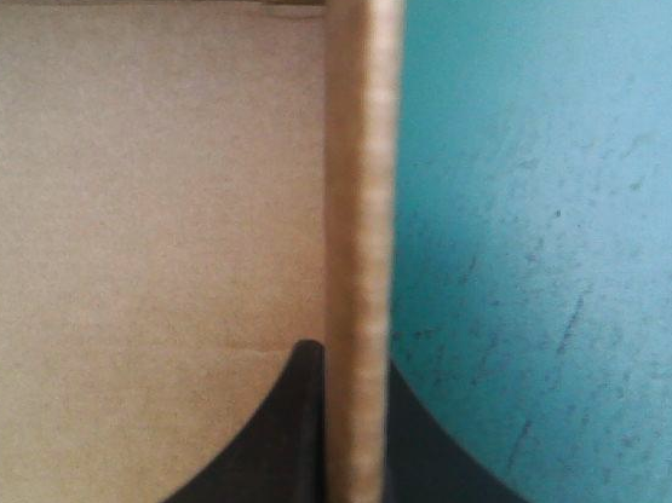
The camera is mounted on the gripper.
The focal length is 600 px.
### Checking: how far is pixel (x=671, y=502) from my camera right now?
23.7 centimeters.

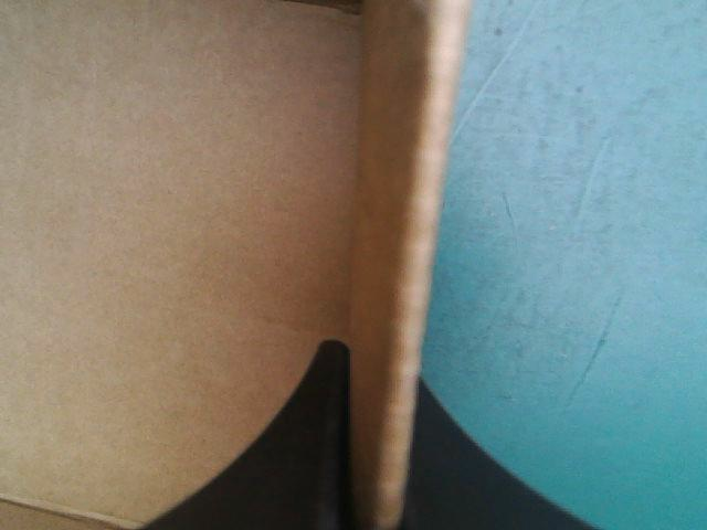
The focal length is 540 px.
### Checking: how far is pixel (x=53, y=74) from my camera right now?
17.7 centimeters.

